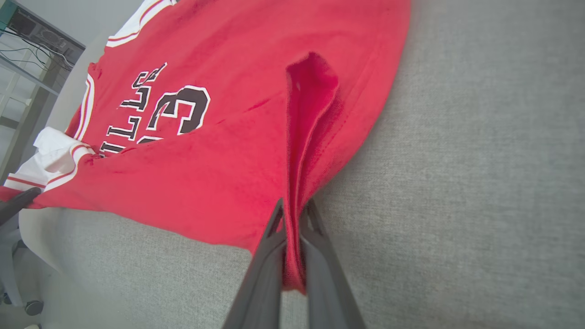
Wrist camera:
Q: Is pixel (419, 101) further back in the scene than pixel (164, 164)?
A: No.
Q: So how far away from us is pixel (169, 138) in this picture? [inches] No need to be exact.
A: Approximately 7 inches.
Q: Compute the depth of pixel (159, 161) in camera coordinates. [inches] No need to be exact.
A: Approximately 7 inches.
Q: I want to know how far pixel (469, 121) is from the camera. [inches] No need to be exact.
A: Approximately 4 inches.
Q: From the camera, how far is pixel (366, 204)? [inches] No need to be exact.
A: Approximately 4 inches.
